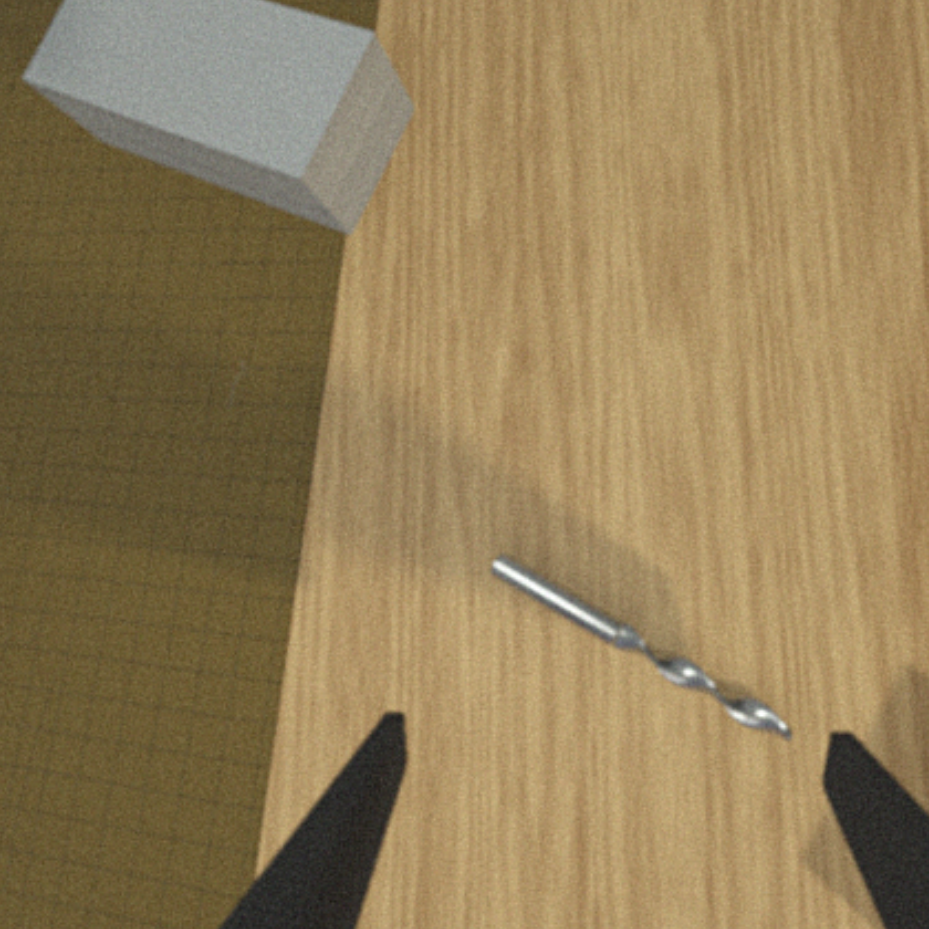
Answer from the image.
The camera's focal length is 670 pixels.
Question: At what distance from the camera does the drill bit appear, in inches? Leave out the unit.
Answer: 5.9

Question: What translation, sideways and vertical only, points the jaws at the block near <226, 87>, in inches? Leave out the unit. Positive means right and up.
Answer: -3.8, 4.9

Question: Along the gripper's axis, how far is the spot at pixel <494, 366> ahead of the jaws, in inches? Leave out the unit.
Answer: 2.9

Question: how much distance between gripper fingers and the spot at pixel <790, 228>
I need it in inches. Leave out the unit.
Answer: 5.0

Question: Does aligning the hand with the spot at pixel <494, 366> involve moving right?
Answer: nope

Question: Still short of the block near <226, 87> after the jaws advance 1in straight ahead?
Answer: yep

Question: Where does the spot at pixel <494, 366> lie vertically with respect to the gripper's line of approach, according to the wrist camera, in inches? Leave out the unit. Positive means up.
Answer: 2.2

